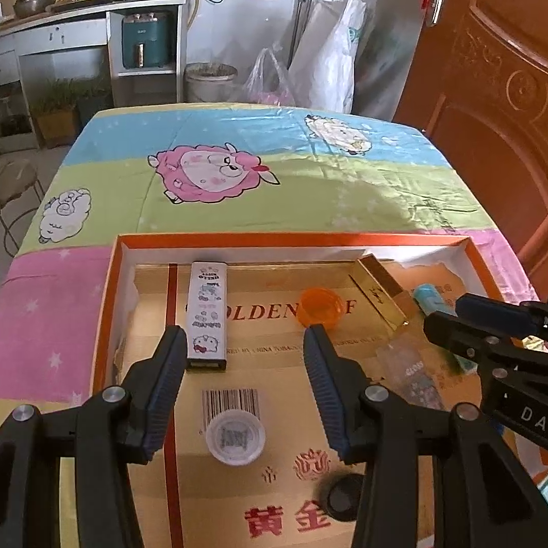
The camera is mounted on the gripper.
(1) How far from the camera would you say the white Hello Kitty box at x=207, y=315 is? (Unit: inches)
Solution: From where the picture was taken, the white Hello Kitty box at x=207, y=315 is about 7 in away.
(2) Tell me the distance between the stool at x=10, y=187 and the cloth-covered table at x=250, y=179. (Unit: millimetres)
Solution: The real-world distance between the stool at x=10, y=187 and the cloth-covered table at x=250, y=179 is approximately 963 mm.
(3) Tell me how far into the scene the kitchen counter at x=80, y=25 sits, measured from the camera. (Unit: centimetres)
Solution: From the viewpoint of this photo, the kitchen counter at x=80, y=25 is 98 cm away.
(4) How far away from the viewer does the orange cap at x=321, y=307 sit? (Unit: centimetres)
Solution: The z-distance from the camera to the orange cap at x=321, y=307 is 21 cm.
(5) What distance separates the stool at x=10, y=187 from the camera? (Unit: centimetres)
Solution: The stool at x=10, y=187 sits 83 cm from the camera.
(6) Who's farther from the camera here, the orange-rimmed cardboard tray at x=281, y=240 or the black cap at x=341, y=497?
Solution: Of the pair the orange-rimmed cardboard tray at x=281, y=240 and the black cap at x=341, y=497, the one farther out is the orange-rimmed cardboard tray.
